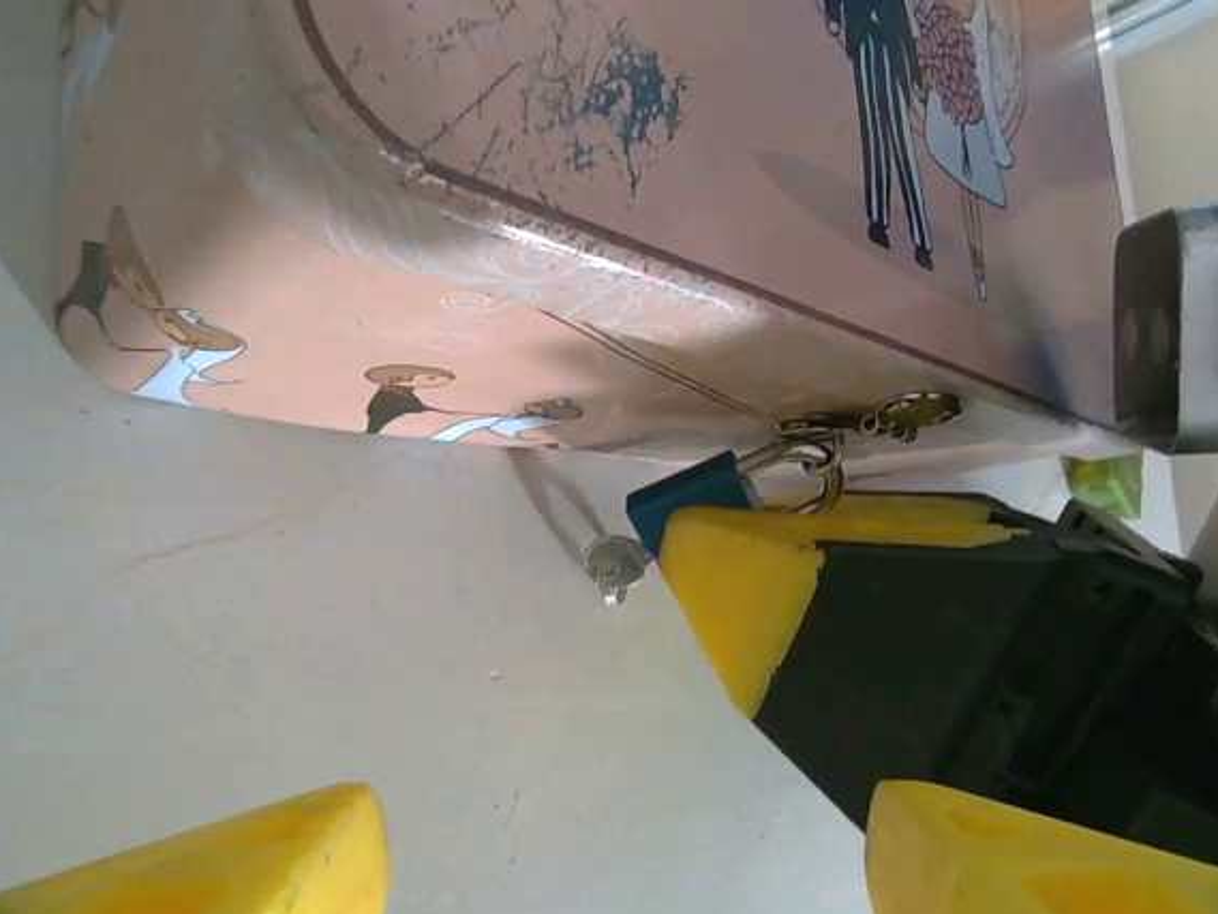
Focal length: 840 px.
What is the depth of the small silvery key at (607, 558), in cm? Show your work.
True size ≈ 1.3 cm
Edge pixels: (591, 542), (632, 583)
Size in the image = √((632 - 591)² + (583 - 542)²) = 58 px
Distance = focal length × true size / size in the image = 840 × 1.3 / 58 = 18.8 cm
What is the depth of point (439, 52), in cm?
7.3
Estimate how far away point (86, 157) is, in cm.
10.9
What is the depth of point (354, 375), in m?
0.120
